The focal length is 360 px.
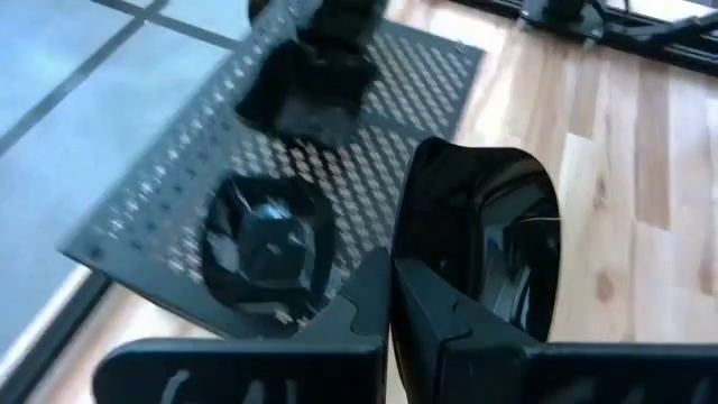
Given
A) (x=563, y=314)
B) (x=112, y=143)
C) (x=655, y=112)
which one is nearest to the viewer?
(x=563, y=314)

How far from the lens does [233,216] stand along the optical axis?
236 millimetres

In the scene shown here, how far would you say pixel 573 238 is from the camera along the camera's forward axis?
0.407m

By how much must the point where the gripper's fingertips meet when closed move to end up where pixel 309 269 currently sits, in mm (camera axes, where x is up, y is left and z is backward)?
(-21, 42, -114)

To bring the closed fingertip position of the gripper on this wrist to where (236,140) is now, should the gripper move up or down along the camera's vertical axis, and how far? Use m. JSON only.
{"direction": "up", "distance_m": 0.069}

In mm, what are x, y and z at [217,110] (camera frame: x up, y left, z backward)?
(77, 117, -293)

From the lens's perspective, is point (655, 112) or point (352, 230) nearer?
point (352, 230)

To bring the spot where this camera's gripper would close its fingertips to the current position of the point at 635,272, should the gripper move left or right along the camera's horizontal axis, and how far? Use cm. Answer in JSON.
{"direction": "right", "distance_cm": 28.9}

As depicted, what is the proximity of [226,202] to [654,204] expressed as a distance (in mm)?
482

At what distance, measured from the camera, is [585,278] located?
386 millimetres

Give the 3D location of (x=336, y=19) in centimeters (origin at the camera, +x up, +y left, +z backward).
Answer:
(17.1, 2.4, -33.3)

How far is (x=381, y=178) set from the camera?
27.3cm

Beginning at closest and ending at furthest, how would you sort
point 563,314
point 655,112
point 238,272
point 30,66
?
point 238,272, point 563,314, point 655,112, point 30,66

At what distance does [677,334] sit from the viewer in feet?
1.191

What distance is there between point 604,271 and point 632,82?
1.038 ft

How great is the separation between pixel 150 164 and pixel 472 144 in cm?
35.8

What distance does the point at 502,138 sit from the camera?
468 millimetres

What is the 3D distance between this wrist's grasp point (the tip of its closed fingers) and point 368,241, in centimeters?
13.7

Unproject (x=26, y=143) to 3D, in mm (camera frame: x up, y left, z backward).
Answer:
(234, 1259, -1350)

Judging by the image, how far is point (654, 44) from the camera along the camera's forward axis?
21.27 inches

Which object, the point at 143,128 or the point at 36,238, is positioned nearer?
the point at 36,238

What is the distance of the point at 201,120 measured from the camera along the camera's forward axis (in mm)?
289

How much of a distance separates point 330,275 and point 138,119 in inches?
60.14

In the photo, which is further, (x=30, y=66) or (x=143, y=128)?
(x=30, y=66)

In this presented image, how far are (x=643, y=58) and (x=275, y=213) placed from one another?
0.627m

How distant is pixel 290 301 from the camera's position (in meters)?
0.219

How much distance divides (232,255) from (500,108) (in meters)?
0.411
